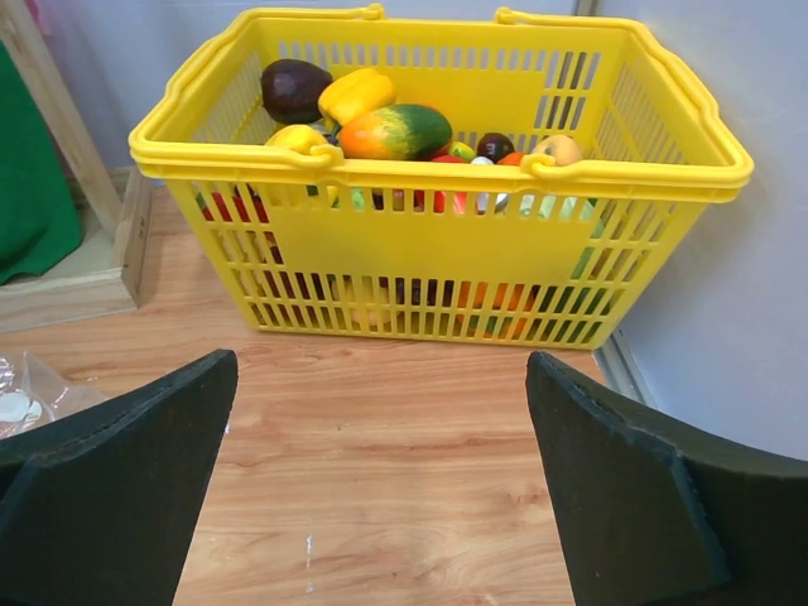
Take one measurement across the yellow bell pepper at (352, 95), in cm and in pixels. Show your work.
Real size ≈ 8.3 cm
Edge pixels: (321, 110), (391, 79)
Size in pixels = sqrt((391 - 321)^2 + (110 - 79)^2) = 77 px
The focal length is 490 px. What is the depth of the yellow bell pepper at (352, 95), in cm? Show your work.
Distance = focal length * real size / size in pixels = 490 * 8.3 / 77 = 52.8 cm
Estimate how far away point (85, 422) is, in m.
0.089
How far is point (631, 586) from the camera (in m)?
0.084
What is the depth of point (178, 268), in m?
0.611
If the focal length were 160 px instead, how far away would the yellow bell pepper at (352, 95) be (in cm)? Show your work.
Distance = focal length * real size / size in pixels = 160 * 8.3 / 77 = 17.2 cm
